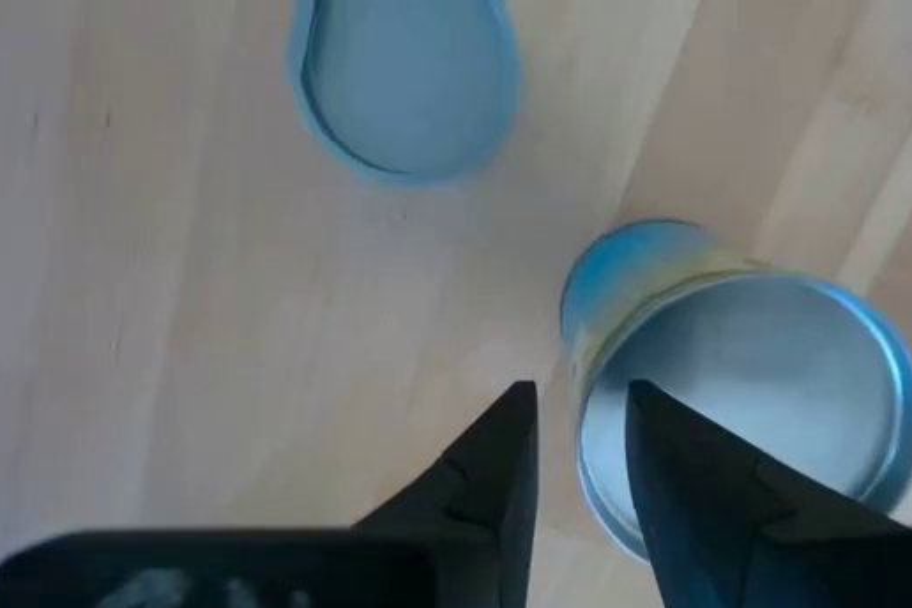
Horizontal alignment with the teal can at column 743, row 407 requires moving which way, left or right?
right
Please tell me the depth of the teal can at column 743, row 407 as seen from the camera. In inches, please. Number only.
4.9
